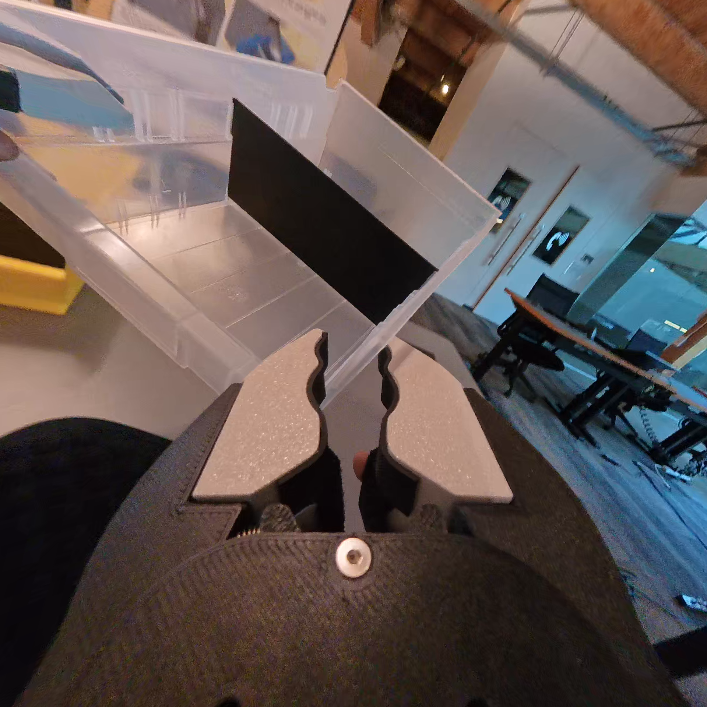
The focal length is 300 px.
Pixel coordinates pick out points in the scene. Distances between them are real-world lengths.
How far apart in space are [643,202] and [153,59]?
6.19 m

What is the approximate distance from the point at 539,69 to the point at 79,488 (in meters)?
5.40

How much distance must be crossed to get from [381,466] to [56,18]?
0.24 m

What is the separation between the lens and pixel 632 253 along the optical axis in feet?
14.30

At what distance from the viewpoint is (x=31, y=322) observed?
0.847 ft

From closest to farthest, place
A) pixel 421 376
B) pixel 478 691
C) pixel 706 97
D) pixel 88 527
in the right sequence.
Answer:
pixel 478 691 < pixel 421 376 < pixel 88 527 < pixel 706 97

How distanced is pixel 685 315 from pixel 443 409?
6537 millimetres

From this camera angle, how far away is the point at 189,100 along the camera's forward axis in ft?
0.63

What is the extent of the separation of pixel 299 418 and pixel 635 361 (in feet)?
9.40

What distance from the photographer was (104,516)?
0.531 feet

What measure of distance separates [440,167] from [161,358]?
0.33 metres

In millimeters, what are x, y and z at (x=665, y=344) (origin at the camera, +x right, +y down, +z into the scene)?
(3351, -97, 3189)

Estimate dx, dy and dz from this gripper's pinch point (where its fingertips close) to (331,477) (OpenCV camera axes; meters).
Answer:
(-0.019, 0.114, 0.109)

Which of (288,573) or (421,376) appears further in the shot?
(421,376)

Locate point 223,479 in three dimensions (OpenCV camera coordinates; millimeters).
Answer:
(-29, 28, 66)

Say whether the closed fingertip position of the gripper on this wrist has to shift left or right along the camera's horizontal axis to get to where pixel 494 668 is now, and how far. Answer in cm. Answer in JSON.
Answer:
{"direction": "right", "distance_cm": 1.9}

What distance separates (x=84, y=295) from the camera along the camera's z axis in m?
0.31

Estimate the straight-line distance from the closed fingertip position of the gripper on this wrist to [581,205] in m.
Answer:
5.64

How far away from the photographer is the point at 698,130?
146.39 inches

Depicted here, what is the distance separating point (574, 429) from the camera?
2.71 meters

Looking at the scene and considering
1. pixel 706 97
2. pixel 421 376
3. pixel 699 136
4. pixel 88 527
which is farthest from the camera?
pixel 699 136

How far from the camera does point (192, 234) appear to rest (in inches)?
8.82

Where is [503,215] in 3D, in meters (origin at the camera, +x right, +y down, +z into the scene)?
(2.205, -2.016, 4.348)

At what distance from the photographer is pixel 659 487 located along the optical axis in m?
2.53

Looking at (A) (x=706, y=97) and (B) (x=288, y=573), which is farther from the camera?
(A) (x=706, y=97)

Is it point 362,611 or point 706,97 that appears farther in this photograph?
point 706,97

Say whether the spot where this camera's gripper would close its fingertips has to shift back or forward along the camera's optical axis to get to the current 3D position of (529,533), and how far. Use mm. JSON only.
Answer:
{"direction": "back", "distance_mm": 87}
